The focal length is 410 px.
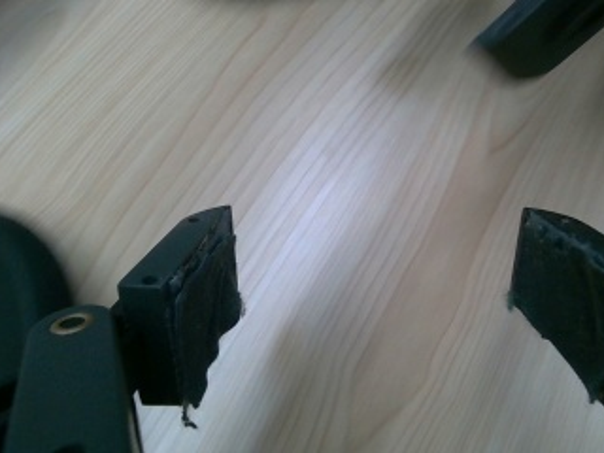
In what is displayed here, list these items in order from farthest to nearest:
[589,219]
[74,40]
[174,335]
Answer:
[74,40]
[589,219]
[174,335]

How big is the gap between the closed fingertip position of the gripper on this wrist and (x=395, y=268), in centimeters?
4.0

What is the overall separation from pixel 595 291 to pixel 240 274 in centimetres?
11.1

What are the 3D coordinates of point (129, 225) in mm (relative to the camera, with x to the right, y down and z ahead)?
(-66, 0, 163)

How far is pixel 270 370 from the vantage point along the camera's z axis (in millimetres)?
137

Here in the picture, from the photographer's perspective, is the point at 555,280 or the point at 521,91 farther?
the point at 521,91

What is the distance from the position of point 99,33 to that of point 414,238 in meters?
0.18

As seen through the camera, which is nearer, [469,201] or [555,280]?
[555,280]

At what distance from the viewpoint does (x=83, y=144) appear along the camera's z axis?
0.18m

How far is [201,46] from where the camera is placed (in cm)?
19.9

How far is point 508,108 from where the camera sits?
17.2 centimetres

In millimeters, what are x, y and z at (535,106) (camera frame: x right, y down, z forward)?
(102, -53, 171)

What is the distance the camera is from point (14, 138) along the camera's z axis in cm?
18.5

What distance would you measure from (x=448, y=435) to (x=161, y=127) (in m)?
0.16

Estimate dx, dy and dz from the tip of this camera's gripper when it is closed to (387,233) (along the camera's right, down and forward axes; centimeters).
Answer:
(1.4, -0.4, 4.1)

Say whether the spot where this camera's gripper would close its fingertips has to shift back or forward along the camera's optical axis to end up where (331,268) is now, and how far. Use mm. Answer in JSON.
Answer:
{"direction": "forward", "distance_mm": 38}

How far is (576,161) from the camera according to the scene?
159 millimetres

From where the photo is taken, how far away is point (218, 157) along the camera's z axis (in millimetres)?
173

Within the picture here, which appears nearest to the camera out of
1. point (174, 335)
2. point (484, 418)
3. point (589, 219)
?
point (174, 335)

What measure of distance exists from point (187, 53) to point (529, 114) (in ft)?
0.52

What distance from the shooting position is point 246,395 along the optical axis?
0.13 meters

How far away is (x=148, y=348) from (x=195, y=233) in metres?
0.03

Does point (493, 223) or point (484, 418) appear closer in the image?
point (484, 418)

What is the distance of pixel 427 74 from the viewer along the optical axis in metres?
0.18

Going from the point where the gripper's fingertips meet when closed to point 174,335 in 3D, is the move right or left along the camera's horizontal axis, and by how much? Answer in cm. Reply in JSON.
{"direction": "left", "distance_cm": 4.1}

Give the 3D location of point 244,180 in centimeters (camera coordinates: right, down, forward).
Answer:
(-2.3, -1.9, 16.7)

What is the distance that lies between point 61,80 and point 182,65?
5.6 cm
